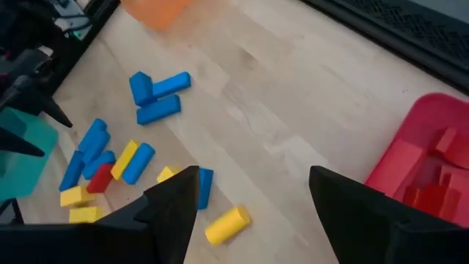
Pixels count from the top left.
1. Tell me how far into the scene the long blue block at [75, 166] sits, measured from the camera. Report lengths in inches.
19.2in
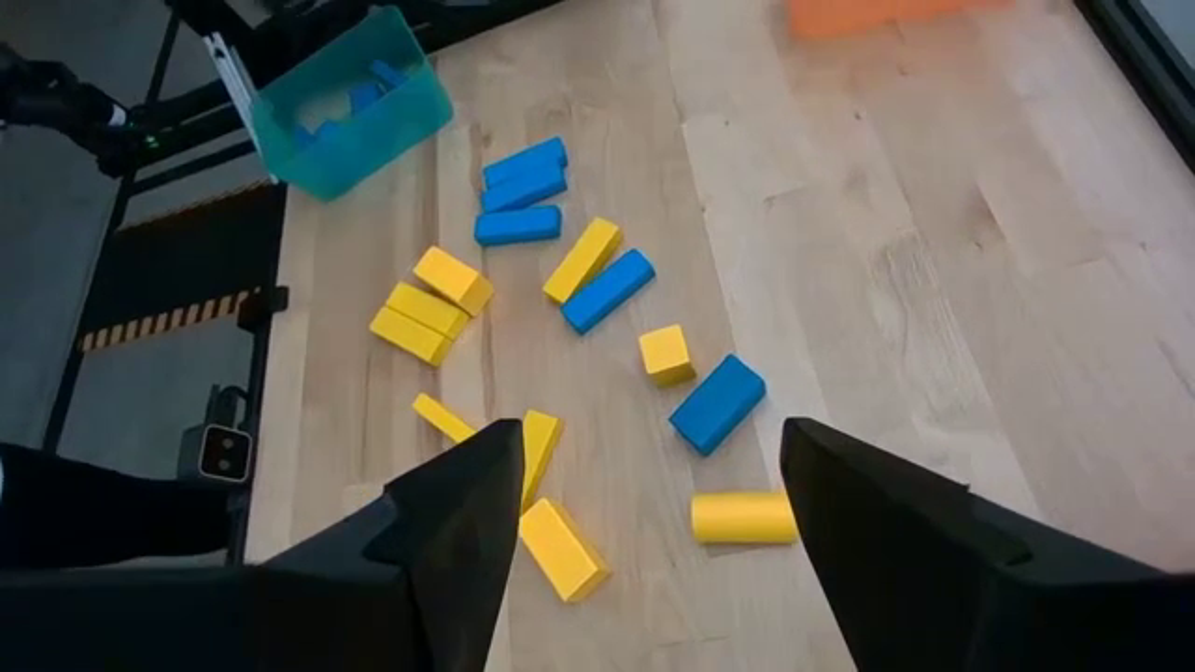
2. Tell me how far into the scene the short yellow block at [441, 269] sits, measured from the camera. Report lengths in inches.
19.7in
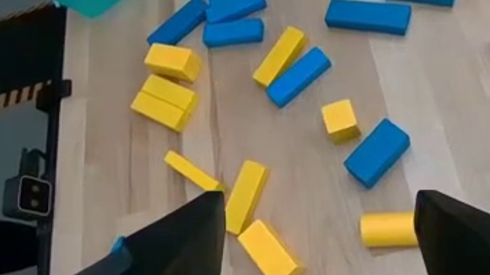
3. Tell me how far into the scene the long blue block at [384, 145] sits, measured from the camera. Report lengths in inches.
16.4in
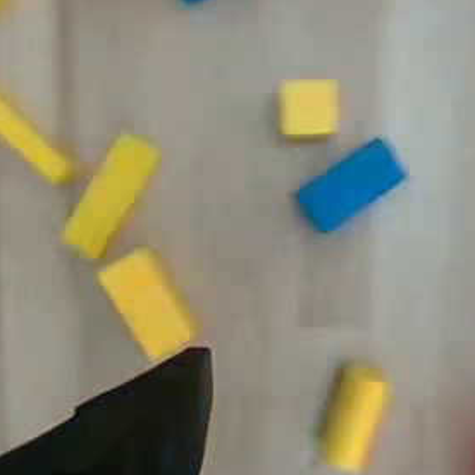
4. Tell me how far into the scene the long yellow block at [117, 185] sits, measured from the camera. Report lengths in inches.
12.9in
